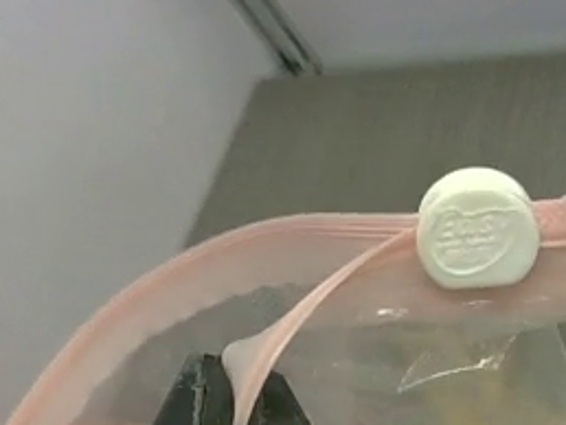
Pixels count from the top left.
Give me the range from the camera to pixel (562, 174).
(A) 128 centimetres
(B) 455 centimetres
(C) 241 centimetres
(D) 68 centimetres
D
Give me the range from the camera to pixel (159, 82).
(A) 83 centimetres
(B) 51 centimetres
A
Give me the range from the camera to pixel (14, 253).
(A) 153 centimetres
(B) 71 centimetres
B
